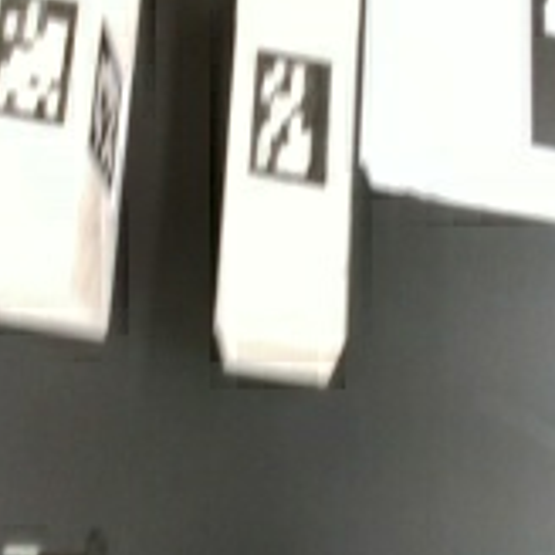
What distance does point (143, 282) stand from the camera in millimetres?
158

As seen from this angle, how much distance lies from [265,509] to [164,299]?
0.149ft

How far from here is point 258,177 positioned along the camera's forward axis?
0.436 feet

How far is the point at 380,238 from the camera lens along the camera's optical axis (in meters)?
0.161

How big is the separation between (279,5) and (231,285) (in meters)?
0.044

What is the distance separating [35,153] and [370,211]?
0.092 meters

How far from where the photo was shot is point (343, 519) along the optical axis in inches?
5.86

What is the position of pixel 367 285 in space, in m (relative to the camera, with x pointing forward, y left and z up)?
(0.159, -0.027, -0.001)

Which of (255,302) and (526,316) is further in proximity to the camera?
(526,316)

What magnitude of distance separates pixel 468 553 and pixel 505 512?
13 mm

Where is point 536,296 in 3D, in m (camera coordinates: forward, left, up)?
(0.159, -0.078, -0.003)

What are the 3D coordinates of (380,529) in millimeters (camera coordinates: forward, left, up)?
(148, -29, -40)

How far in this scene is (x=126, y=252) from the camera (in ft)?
0.523

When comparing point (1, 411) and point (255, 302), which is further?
point (1, 411)

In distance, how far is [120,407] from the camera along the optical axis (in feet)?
0.501

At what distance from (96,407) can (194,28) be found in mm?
72

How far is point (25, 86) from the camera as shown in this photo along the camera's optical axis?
5.32 inches

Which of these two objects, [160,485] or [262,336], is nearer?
[262,336]

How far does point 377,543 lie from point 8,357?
108 millimetres

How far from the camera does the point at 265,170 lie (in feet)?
0.436

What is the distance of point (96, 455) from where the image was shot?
0.494ft
